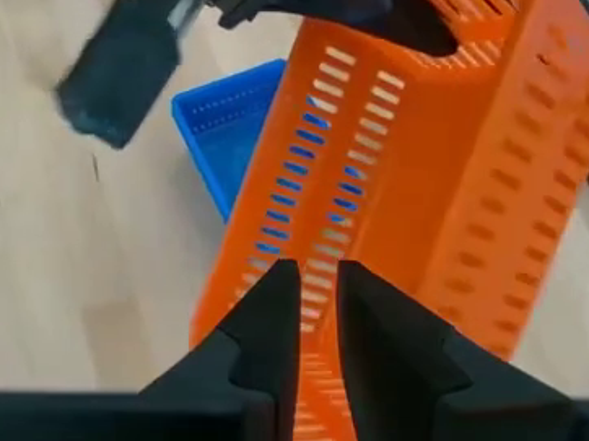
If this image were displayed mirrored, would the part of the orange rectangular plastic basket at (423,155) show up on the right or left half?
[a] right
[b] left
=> b
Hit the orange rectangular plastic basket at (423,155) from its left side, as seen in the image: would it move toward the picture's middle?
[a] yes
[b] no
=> b
